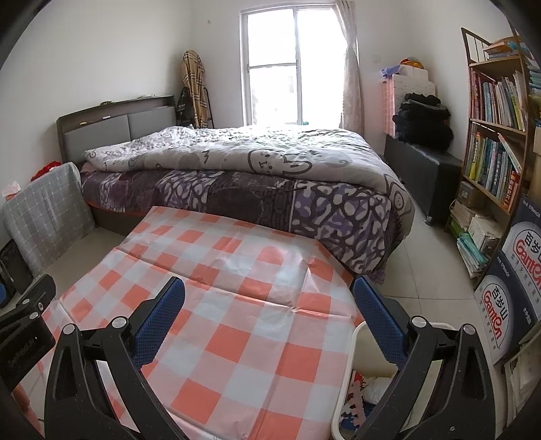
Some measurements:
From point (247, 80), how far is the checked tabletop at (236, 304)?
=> 273 cm.
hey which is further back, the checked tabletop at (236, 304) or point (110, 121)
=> Point (110, 121).
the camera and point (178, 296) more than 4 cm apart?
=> Yes.
